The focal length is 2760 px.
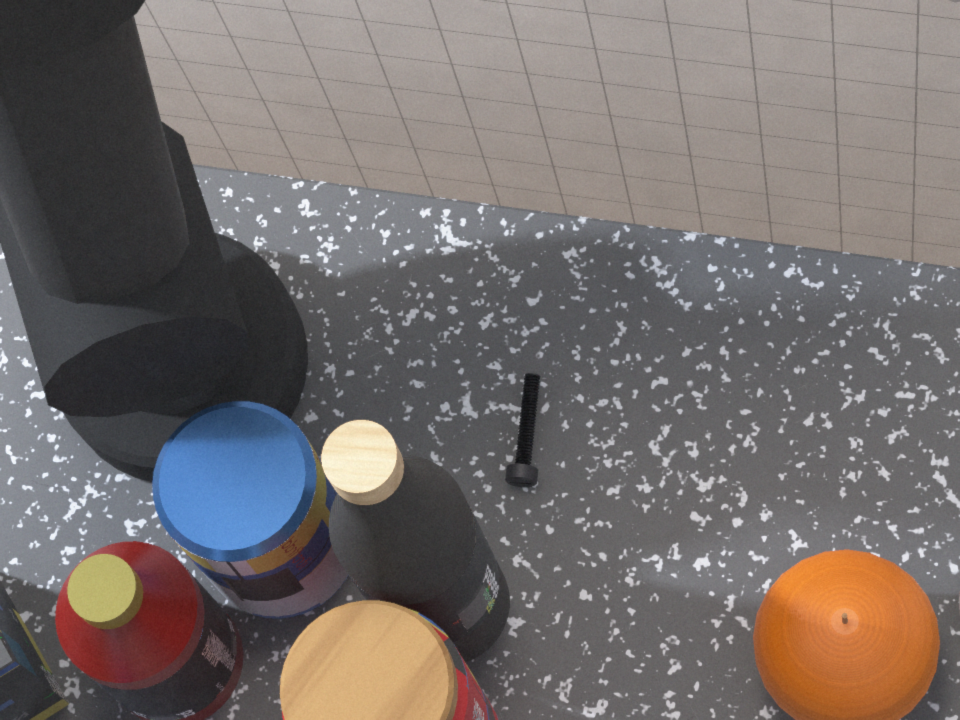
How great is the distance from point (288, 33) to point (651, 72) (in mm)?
209

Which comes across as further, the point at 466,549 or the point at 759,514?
the point at 759,514

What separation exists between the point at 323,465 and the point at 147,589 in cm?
15.3

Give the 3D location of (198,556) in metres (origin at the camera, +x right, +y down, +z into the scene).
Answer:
(-0.124, 0.086, 1.210)

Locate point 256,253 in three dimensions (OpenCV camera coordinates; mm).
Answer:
(-108, -52, 1335)

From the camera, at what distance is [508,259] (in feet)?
4.43

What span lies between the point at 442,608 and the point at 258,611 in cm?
13.0

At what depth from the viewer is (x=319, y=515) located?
122.6 centimetres

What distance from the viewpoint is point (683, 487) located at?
1299 millimetres

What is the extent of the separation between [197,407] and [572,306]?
18.8cm

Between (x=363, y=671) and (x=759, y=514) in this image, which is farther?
(x=759, y=514)

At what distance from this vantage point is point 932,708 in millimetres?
1248

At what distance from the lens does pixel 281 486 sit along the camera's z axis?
1.21 m

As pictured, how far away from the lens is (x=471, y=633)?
4.098 ft

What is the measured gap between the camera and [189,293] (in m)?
1.18

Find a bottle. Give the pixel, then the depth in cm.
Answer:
(149, 633), 119.6 cm

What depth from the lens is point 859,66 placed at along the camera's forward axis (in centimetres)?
144.8

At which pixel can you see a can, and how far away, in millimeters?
(250, 508), 1208 millimeters

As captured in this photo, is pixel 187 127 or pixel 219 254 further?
pixel 187 127
